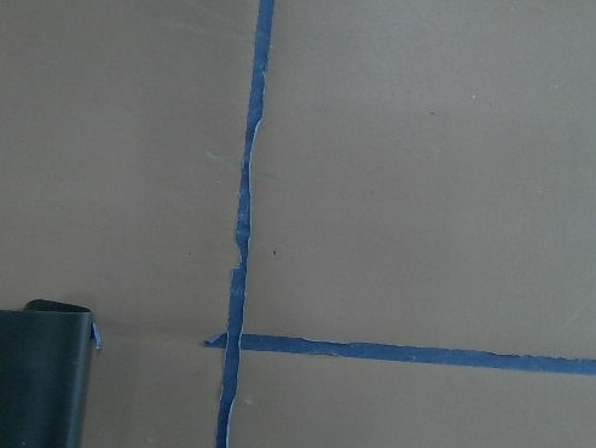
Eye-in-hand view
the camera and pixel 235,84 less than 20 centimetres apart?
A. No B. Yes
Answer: A
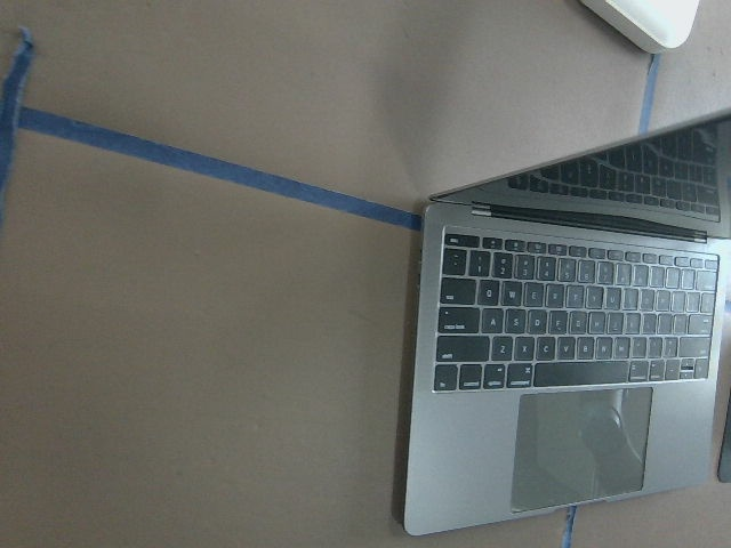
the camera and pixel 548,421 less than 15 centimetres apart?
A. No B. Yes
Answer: A
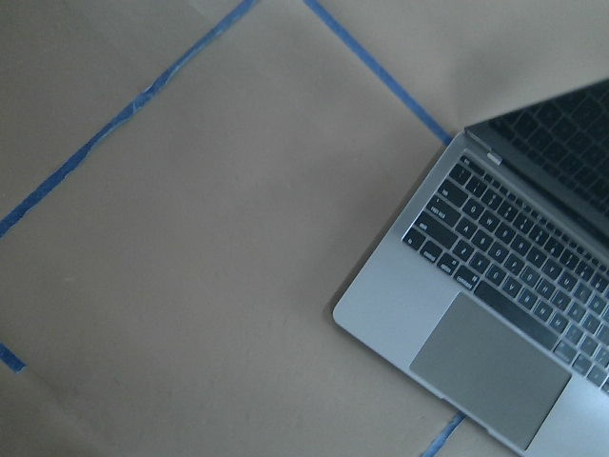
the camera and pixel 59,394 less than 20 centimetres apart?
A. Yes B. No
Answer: B
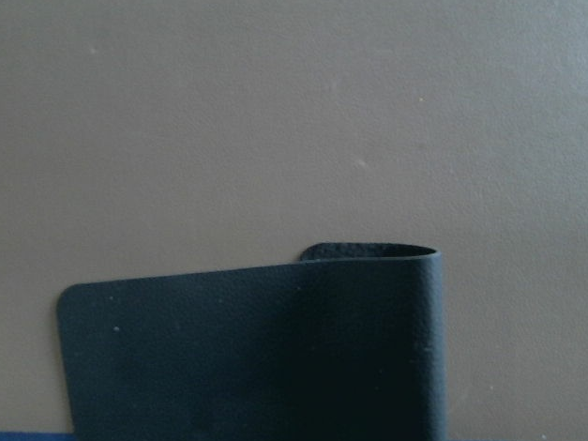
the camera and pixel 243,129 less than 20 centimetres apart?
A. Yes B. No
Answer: A
